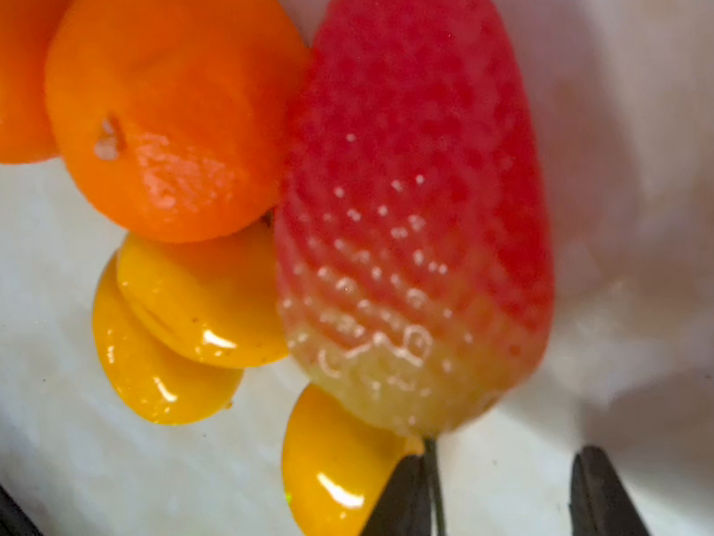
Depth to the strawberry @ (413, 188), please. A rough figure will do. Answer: Around 7cm
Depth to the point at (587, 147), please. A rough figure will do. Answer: Around 8cm
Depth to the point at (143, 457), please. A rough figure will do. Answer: Around 21cm
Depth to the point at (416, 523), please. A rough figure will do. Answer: Around 9cm
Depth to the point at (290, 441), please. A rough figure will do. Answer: Around 12cm
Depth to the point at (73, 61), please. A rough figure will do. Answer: Around 10cm
